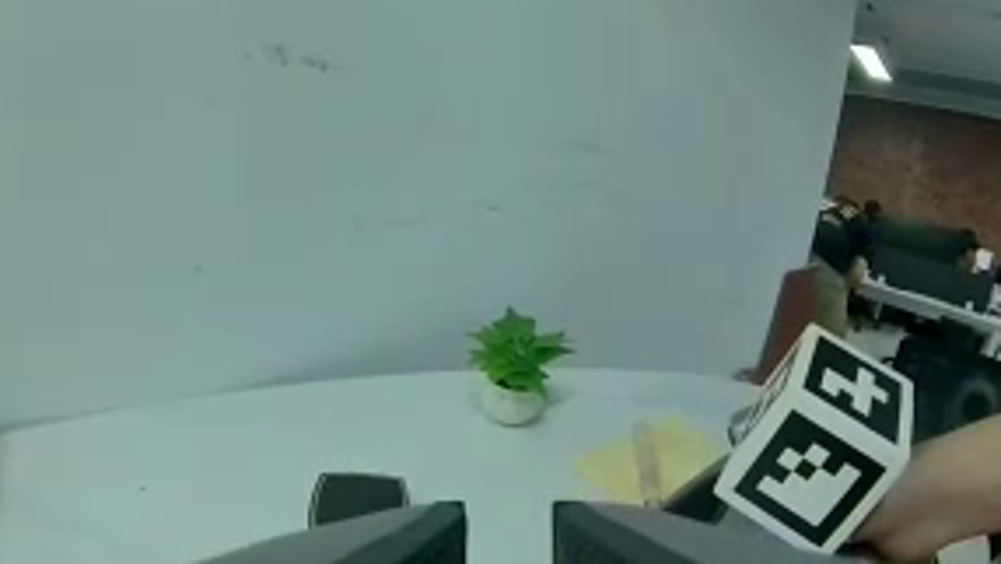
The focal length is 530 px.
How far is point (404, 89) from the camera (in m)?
0.522
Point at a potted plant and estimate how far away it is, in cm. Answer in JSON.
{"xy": [516, 359], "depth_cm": 48.5}
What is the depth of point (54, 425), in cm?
35.2
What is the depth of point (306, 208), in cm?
48.3
